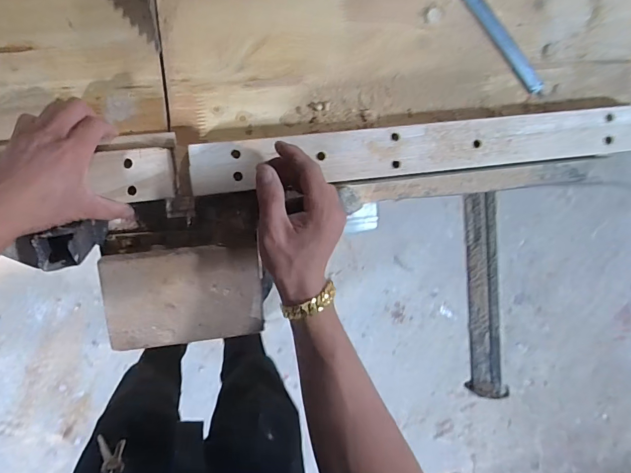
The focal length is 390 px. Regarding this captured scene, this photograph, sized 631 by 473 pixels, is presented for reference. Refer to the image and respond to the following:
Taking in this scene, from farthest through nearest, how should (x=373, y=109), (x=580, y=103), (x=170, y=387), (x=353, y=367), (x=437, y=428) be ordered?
(x=437, y=428)
(x=170, y=387)
(x=580, y=103)
(x=373, y=109)
(x=353, y=367)

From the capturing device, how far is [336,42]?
0.409m

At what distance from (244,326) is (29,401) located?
3.642 ft

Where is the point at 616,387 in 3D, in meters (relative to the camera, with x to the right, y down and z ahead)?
(1.059, 0.528, 1.579)

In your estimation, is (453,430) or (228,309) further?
(453,430)

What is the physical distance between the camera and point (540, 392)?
1.485 metres

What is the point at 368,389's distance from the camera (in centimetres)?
34.0

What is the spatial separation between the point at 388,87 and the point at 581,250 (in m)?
1.343

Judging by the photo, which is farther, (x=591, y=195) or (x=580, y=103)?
(x=591, y=195)

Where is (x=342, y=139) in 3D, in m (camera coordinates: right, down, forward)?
(0.025, -0.098, 0.391)

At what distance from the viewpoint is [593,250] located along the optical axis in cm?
148.6

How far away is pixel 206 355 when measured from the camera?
1187 mm

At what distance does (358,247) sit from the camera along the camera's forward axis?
4.105 ft

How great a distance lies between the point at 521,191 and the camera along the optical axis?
138.4 centimetres

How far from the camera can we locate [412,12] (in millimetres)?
423

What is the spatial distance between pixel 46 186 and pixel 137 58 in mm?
163

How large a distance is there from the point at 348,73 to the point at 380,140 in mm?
86

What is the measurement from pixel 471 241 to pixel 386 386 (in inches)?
35.30

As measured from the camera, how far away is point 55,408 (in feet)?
3.670

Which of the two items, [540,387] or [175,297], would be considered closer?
[175,297]

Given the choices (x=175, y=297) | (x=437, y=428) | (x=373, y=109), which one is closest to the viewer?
(x=175, y=297)

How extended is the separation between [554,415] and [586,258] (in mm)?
556

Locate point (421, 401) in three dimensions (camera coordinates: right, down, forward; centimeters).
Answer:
(33.3, 53.0, 136.4)
